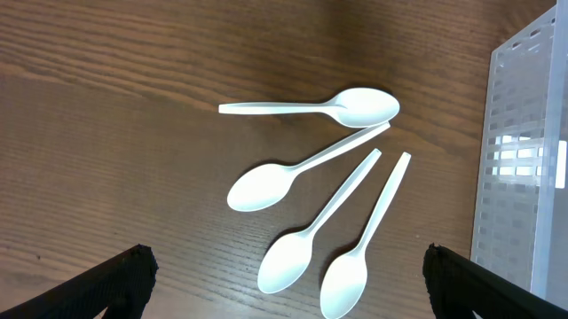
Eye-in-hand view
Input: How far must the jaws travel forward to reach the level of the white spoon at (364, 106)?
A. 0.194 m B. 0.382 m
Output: A
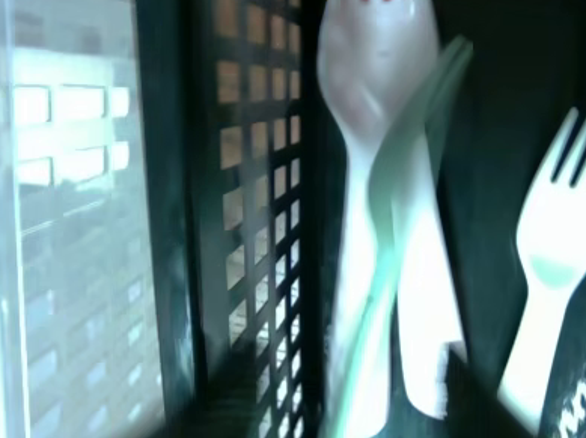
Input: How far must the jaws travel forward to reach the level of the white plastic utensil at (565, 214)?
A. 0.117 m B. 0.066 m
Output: B
